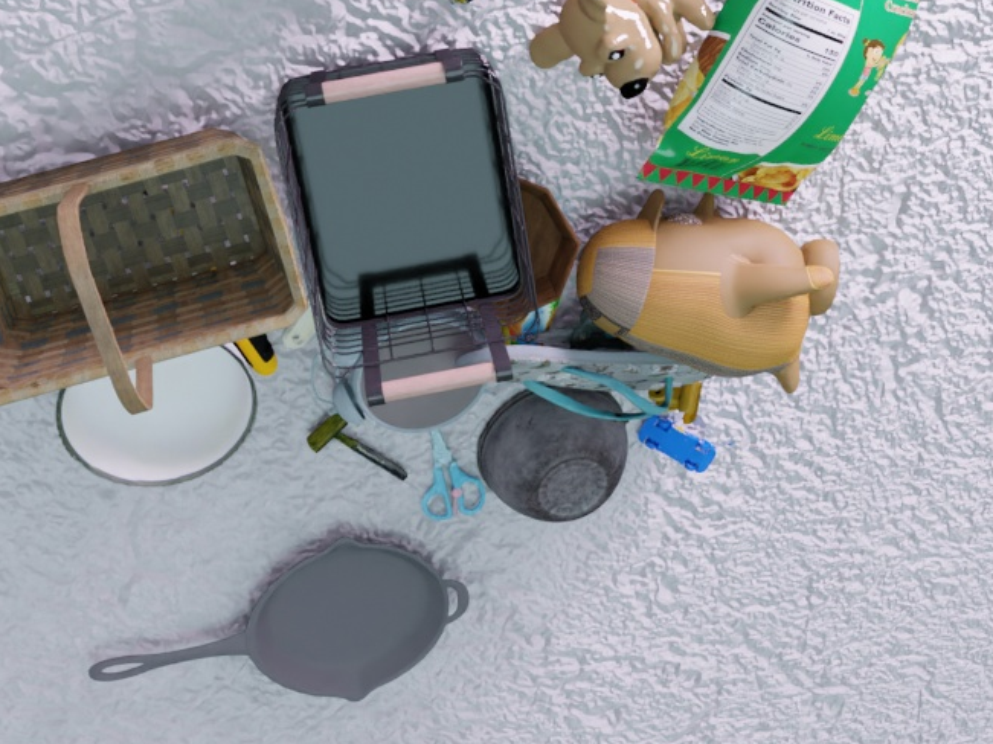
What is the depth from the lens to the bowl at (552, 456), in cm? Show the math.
Opposite edges: (479, 438), (618, 484)
Physical span across the view ≈ 13.4 cm
Apparent span = sqrt((618 - 479)^2 + (484 - 438)^2) = 146 px
Focal length ≈ 1400 px
Distance = focal length * physical span / apparent span = 1400 * 13.4 / 146 = 128.5 cm
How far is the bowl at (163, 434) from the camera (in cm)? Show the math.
Opposite edges: (62, 442), (255, 389)
Physical span across the view ≈ 16.1 cm
Apparent span = sqrt((255 - 62)^2 + (442 - 389)^2) = 200 px
Distance = focal length * physical span / apparent span = 1400 * 16.1 / 200 = 112.7 cm
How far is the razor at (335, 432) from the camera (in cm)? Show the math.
Opposite edges: (322, 416), (401, 479)
Physical span across the view ≈ 9.0 cm
Apparent span = sqrt((401 - 322)^2 + (479 - 416)^2) = 101 px
Distance = focal length * physical span / apparent span = 1400 * 9.0 / 101 = 124.8 cm
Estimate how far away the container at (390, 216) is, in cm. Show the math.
Opposite edges: (377, 62), (444, 422)
Physical span across the view ≈ 27.0 cm
Apparent span = sqrt((444 - 377)^2 + (422 - 62)^2) = 366 px
Distance = focal length * physical span / apparent span = 1400 * 27.0 / 366 = 103.3 cm
